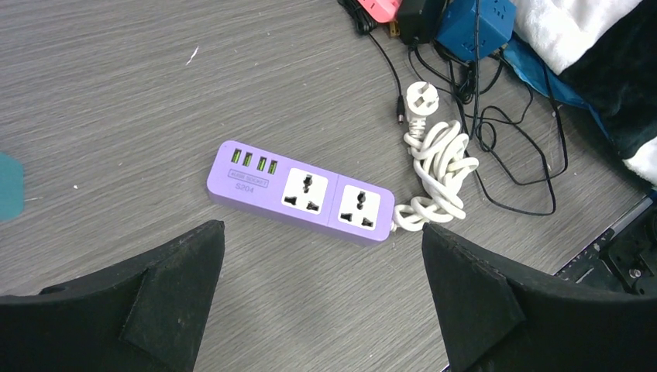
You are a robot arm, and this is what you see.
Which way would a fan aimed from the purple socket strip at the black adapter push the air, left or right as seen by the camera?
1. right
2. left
1

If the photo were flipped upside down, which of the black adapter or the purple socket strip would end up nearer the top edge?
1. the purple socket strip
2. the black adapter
1

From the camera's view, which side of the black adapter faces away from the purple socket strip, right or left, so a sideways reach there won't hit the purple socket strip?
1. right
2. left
1

